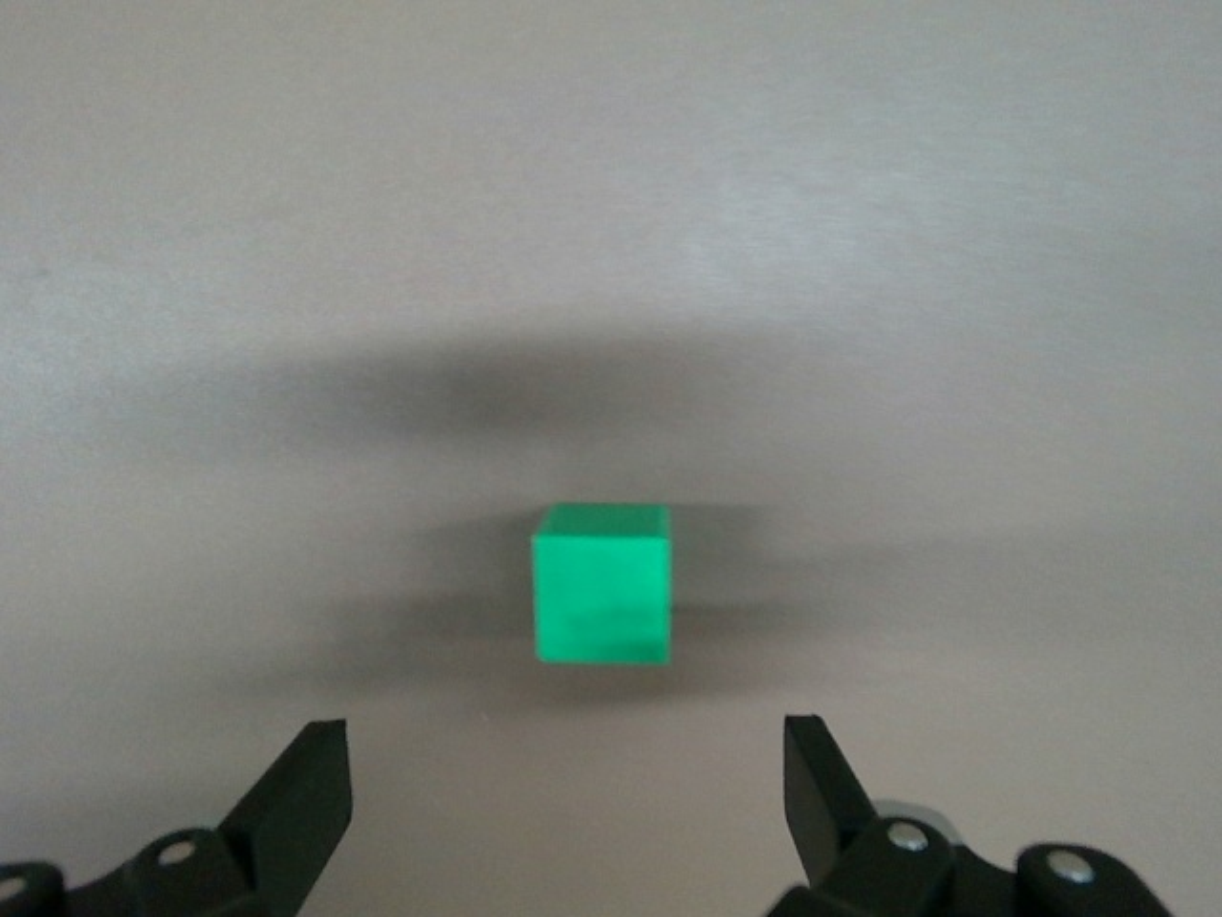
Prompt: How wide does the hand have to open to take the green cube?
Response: 1.4 inches

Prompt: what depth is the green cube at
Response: 7.6 inches

